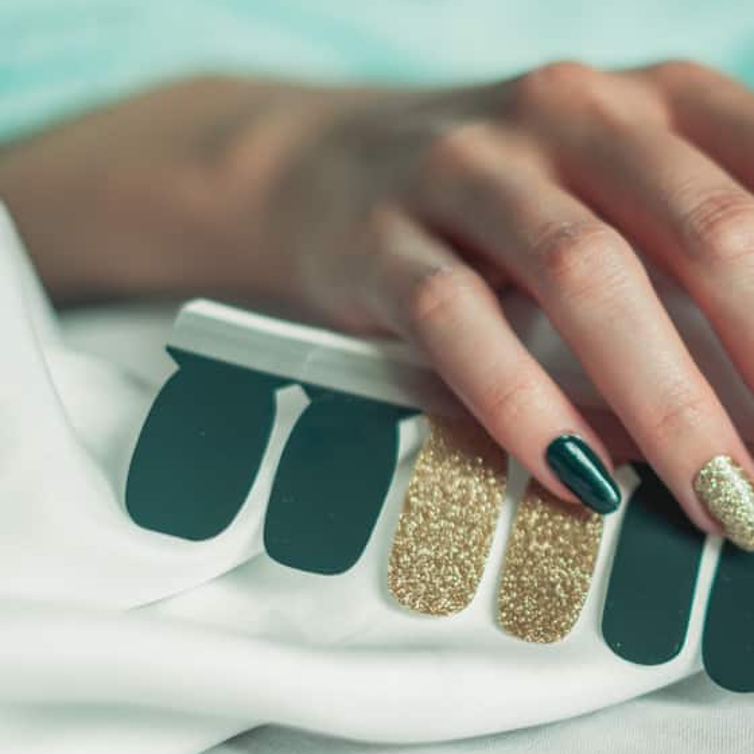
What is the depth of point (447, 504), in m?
0.449
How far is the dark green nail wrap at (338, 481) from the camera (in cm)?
45.1
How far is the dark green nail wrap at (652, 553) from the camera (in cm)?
44.6
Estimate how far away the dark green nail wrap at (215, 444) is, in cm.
45.3
